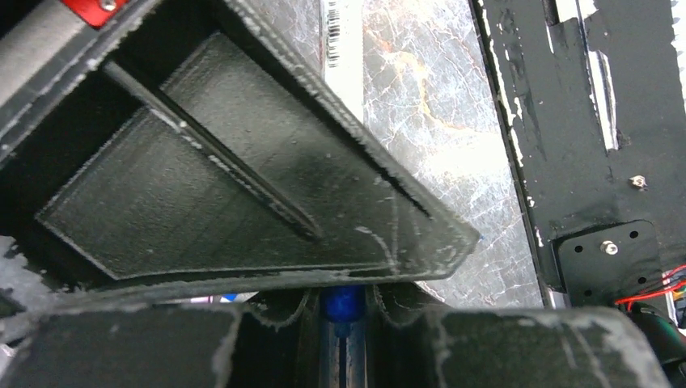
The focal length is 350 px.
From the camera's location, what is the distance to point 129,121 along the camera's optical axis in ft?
0.224

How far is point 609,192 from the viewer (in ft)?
0.859

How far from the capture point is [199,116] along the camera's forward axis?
0.235 ft

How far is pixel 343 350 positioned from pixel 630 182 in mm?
272

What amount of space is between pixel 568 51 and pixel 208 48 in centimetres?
26.2

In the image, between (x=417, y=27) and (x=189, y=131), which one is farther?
(x=417, y=27)

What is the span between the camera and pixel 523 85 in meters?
0.252

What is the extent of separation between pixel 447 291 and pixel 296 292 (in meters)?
0.242

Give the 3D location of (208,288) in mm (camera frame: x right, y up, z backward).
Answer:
(-28, -18, -68)

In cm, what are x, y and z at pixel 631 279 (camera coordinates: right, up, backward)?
(22.4, -6.7, -27.4)

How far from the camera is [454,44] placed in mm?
250

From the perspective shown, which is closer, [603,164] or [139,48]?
[139,48]

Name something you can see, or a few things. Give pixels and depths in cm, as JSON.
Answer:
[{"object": "stubby blue pen cap", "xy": [343, 304], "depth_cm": 9.2}]

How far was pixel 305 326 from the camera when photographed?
0.207ft

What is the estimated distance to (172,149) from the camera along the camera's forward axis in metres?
0.069

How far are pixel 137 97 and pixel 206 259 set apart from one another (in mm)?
33

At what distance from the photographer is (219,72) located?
72 mm
